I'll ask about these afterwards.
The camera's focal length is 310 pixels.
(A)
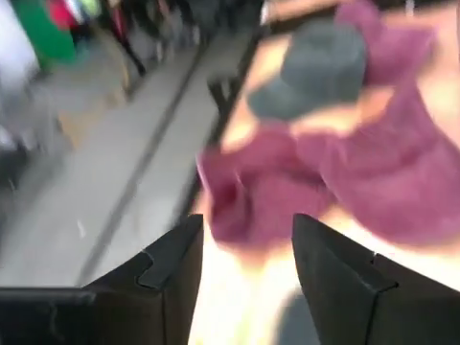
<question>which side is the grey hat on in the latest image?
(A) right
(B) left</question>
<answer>(A)</answer>
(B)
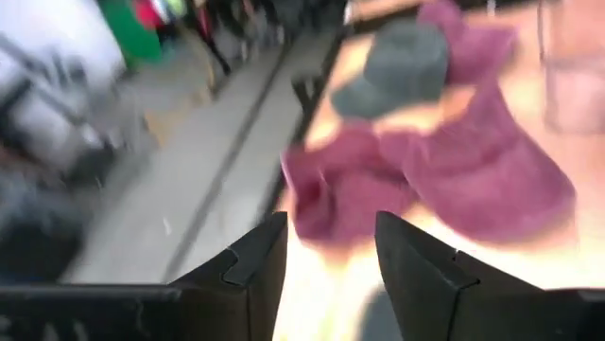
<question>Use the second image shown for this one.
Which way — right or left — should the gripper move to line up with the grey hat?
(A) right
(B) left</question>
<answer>(A)</answer>
